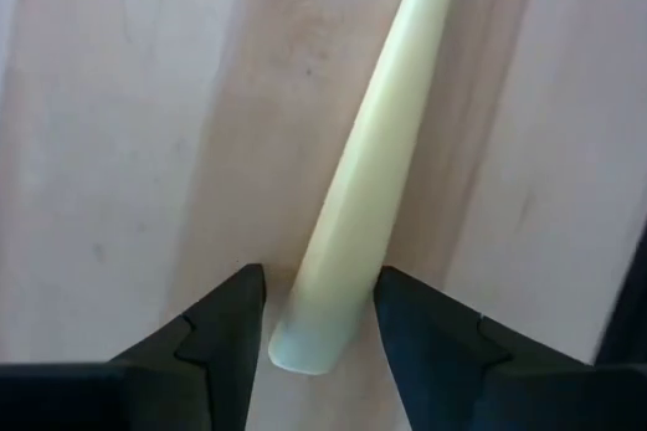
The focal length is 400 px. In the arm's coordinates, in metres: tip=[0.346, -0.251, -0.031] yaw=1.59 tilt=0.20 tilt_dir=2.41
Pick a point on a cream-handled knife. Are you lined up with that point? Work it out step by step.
Cream-handled knife: at (368, 184)
Where the gripper would land: (318, 281)
Offset right in the picture: about 0.010 m
Offset up in the picture: about 0.028 m
Picture right, in the arm's axes = (cos(yaw), sin(yaw)) = (cos(1.59), sin(1.59)) = (-0.019, 1.000)
Picture up, in the arm's axes = (-sin(yaw), cos(yaw)) = (-1.000, -0.019)
Move = offset right * picture right + offset up * picture up = 0.010 * (-0.019, 1.000) + 0.028 * (-1.000, -0.019) = (-0.028, 0.009) m
Goal = tip + move = (0.346, -0.251) + (-0.028, 0.009) = (0.318, -0.242) m
Length of the move = sqrt((-0.028)^2 + 0.009^2) = 0.029 m
Lined up (within 0.02 m)? 0.029 >= 0.02, so no
